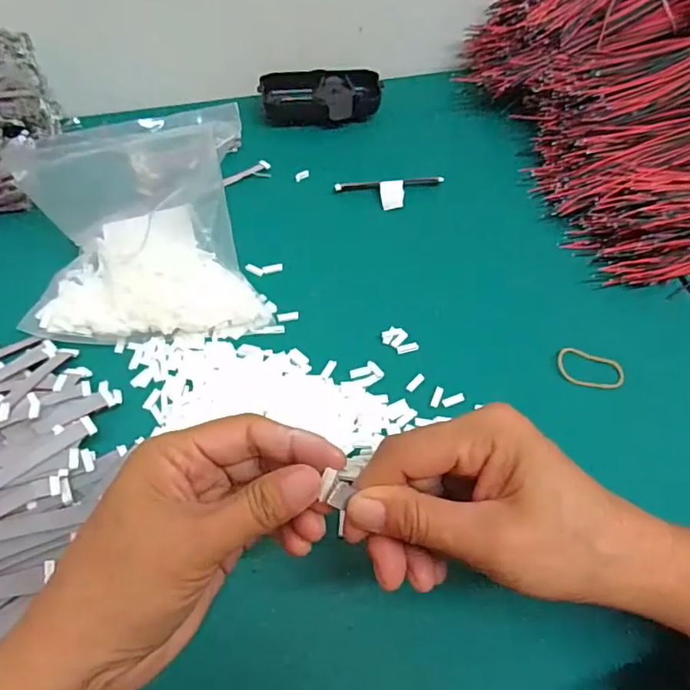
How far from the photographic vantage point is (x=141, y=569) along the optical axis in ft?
0.611

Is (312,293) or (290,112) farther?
(290,112)

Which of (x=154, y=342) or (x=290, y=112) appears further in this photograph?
(x=290, y=112)

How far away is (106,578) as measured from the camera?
0.186m

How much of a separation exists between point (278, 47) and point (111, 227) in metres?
0.360

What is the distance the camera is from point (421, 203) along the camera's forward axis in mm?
434

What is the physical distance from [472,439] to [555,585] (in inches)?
2.35

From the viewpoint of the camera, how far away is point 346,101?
484 mm

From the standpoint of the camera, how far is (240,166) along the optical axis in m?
0.457

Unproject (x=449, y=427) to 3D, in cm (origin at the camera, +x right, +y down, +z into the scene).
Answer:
(4.1, 3.2, 21.0)

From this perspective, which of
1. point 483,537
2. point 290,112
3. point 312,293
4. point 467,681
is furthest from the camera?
point 290,112

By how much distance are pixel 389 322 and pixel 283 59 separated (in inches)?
17.10

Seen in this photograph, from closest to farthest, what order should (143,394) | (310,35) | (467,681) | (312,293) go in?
1. (467,681)
2. (143,394)
3. (312,293)
4. (310,35)

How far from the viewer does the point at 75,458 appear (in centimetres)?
28.0

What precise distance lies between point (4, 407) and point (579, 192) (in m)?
0.413

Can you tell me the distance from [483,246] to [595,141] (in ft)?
0.389

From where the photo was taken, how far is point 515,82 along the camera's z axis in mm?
475

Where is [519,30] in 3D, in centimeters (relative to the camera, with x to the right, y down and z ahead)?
(15.5, -27.9, 47.7)

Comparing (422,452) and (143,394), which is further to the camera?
(143,394)

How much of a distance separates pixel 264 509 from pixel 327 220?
0.273 meters

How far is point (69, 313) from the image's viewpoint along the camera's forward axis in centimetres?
34.4

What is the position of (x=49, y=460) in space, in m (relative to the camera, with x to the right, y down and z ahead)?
(-0.151, 0.059, 0.275)

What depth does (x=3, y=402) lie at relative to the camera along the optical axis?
0.970 feet
